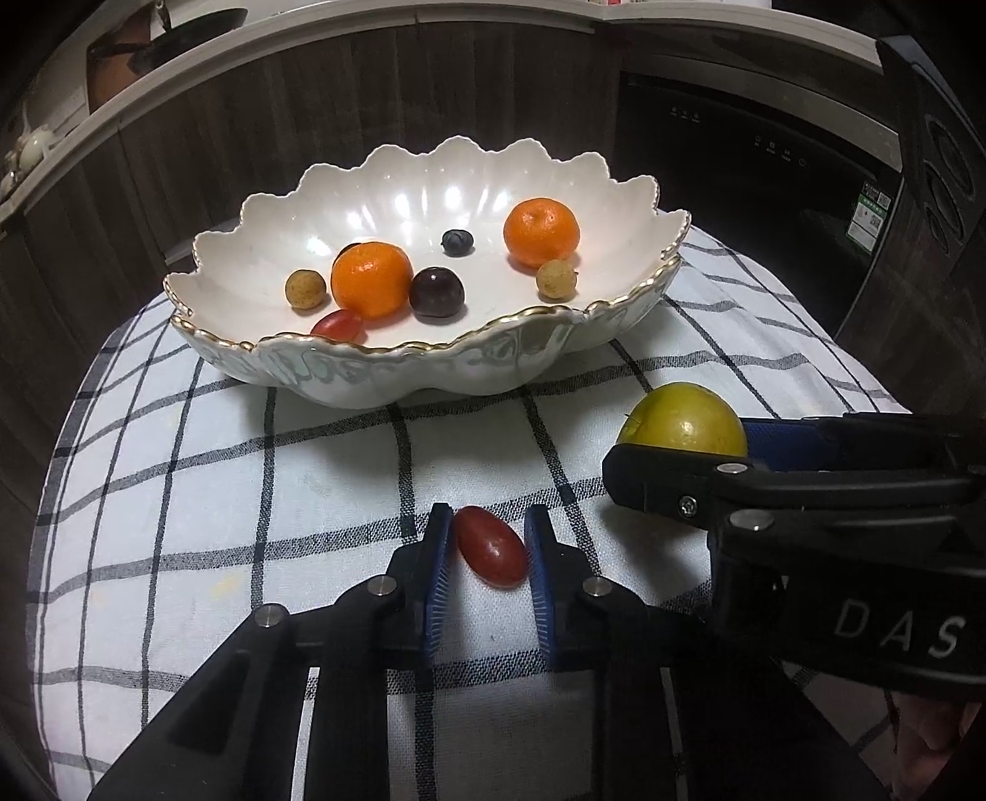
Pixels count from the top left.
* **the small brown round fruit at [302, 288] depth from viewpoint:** 18.8 centimetres.
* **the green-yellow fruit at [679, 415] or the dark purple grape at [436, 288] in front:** The green-yellow fruit.
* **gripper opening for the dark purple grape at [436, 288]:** 2.7 centimetres.
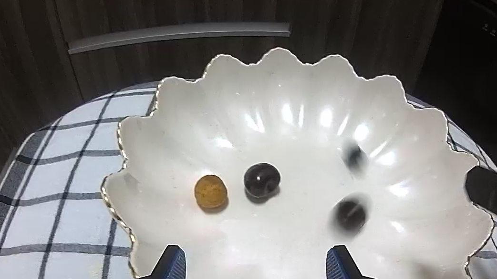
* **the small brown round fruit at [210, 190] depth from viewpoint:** 21.3 centimetres.
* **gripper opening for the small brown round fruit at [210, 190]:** 2.4 centimetres.
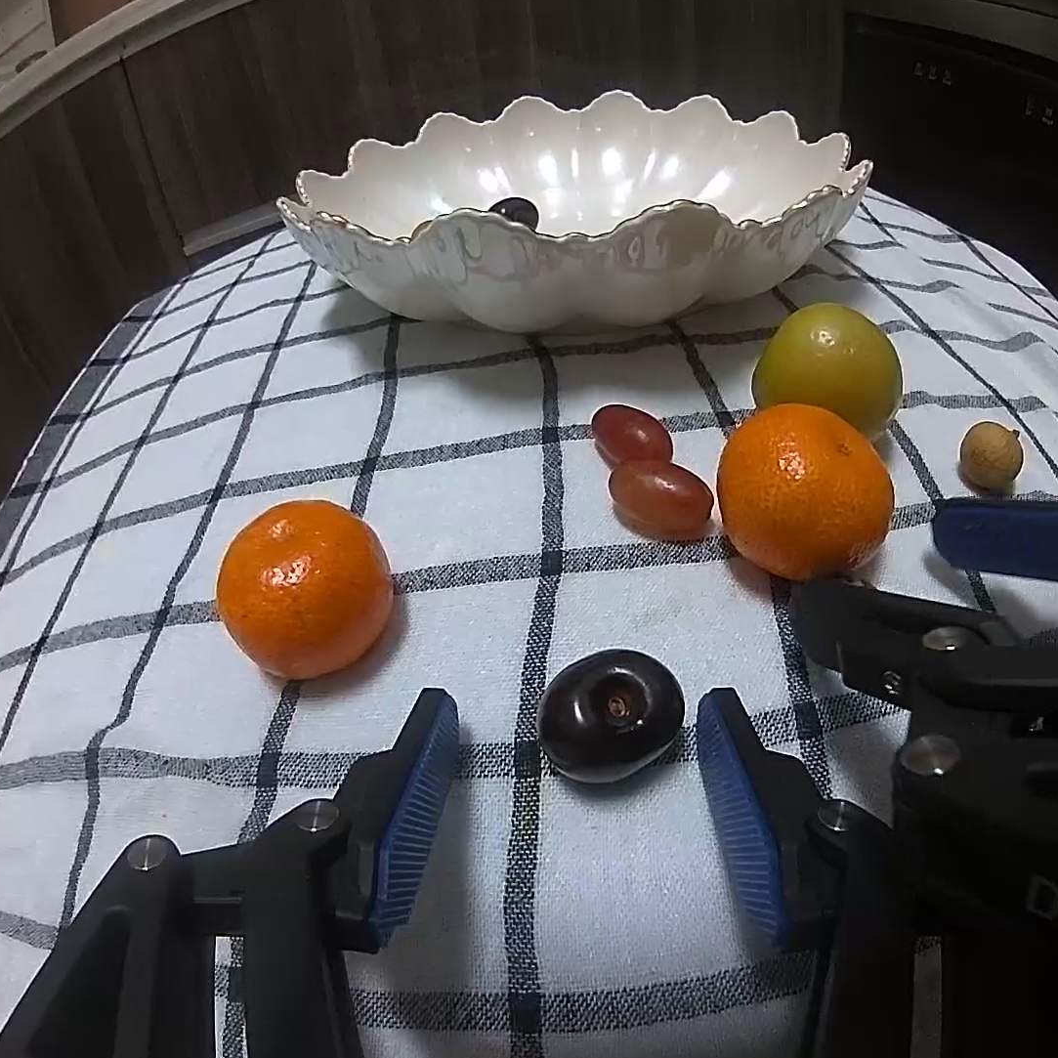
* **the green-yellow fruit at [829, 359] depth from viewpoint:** 14.9 centimetres.
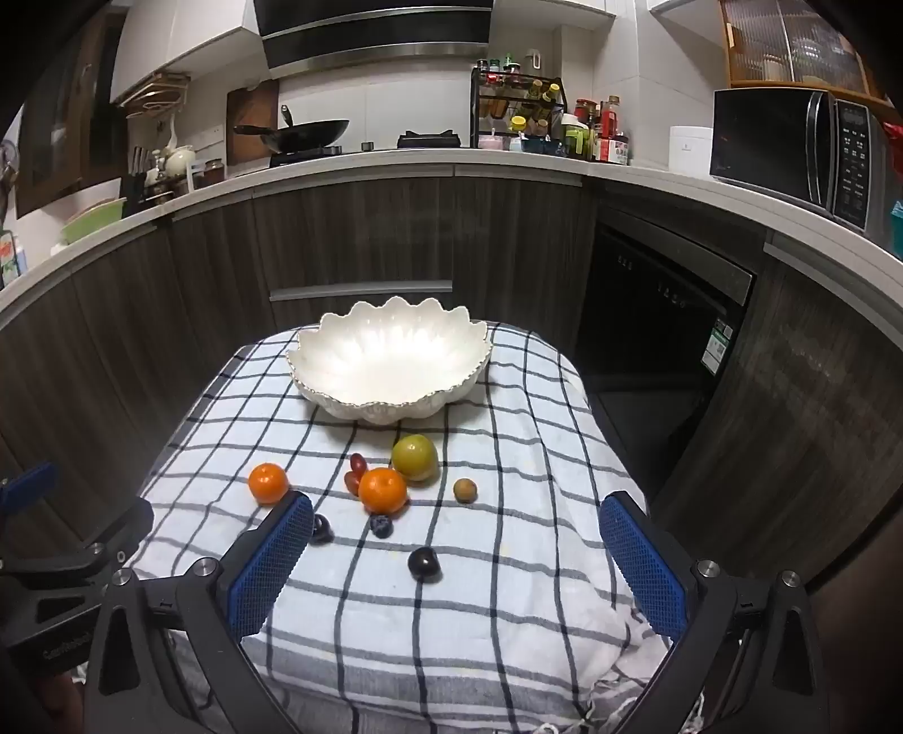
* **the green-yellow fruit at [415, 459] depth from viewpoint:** 33.1 centimetres.
